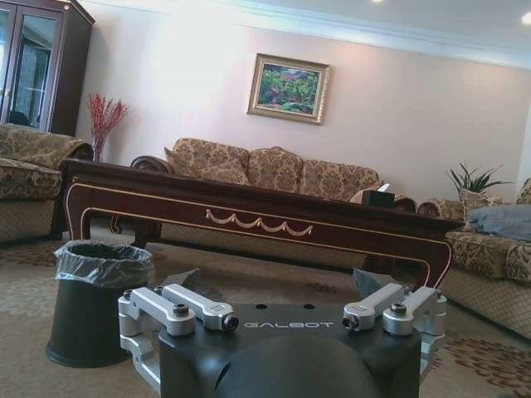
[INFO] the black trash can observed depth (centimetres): 75.2
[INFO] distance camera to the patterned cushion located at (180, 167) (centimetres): 269.7
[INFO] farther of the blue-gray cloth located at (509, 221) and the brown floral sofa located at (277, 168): brown floral sofa
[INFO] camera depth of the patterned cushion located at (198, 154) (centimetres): 313.8
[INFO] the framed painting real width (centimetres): 78.2
